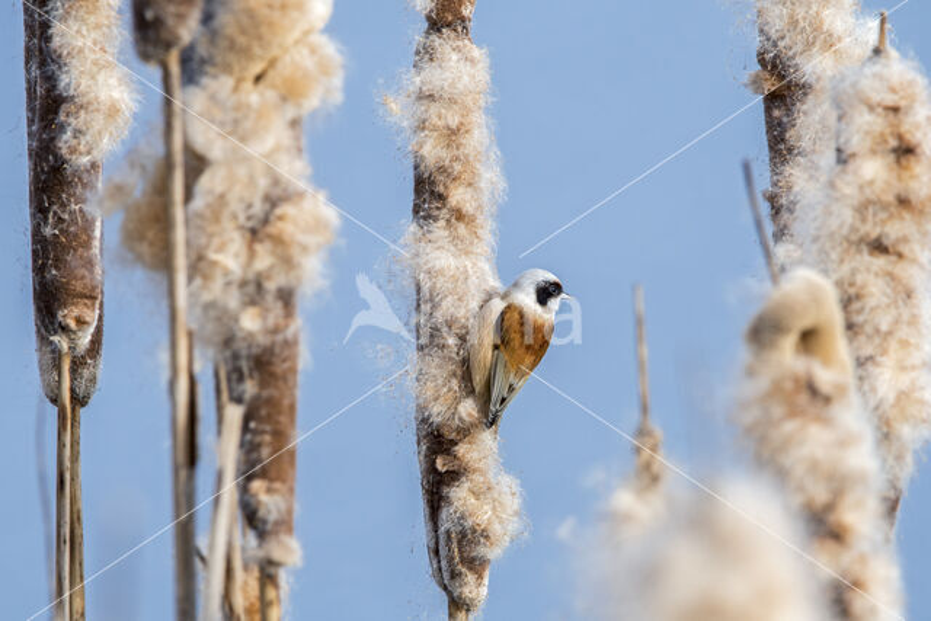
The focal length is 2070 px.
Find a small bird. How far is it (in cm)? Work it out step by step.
Location: (512, 339)
Edge pixels: (486, 425), (541, 269)
Span in the image = sqrt((541 - 486)**2 + (425 - 269)**2) = 165 px
Actual span ~ 9.6 cm
Depth = focal length * actual span / span in the image = 2070 * 9.6 / 165 = 120.4 cm
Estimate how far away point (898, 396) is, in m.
0.98
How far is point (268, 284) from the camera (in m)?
0.85
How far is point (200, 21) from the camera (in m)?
0.84
